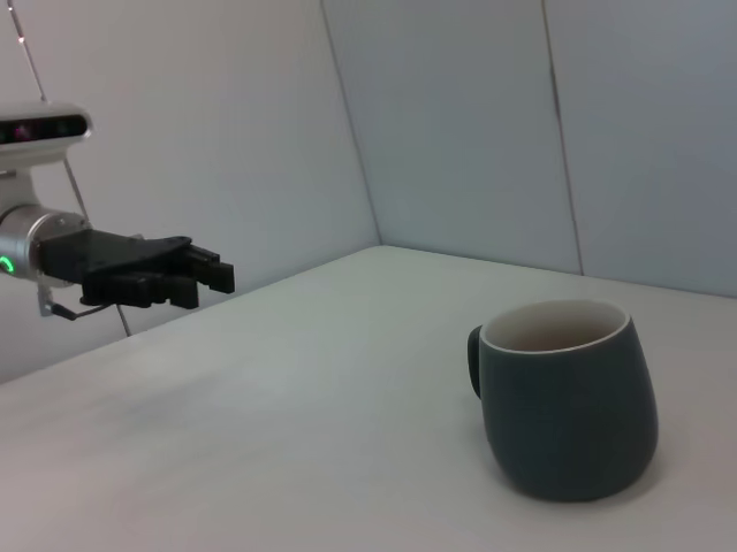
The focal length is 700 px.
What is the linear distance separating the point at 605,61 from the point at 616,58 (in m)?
0.013

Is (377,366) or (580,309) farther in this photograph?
(377,366)

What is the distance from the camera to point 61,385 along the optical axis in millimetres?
740

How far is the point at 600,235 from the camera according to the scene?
661 mm

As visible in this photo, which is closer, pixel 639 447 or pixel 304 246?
pixel 639 447

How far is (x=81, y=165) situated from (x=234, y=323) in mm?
256

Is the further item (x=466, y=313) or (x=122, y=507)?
(x=466, y=313)

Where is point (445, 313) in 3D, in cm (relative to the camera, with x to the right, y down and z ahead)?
(6.8, 3.5, 68.8)

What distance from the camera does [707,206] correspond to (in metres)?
0.556

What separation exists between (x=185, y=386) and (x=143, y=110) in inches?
14.55

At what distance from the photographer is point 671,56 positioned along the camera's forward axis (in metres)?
0.536

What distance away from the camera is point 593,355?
348mm

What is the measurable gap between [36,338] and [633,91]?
0.687 meters

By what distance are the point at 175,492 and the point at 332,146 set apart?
0.602m

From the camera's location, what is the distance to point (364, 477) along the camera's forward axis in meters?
0.439

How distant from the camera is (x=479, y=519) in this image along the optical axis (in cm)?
37.6

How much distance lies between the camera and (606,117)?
608 millimetres

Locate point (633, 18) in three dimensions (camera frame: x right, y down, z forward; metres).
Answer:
(0.202, -0.203, 0.553)

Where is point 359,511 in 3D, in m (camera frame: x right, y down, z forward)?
(-0.010, 0.136, 0.407)

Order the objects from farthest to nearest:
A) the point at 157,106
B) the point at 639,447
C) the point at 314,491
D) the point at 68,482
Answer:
the point at 157,106
the point at 68,482
the point at 314,491
the point at 639,447

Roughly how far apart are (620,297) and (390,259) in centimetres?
36.5

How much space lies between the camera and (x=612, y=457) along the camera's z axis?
0.363m

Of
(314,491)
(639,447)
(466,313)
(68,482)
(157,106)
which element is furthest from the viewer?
(157,106)
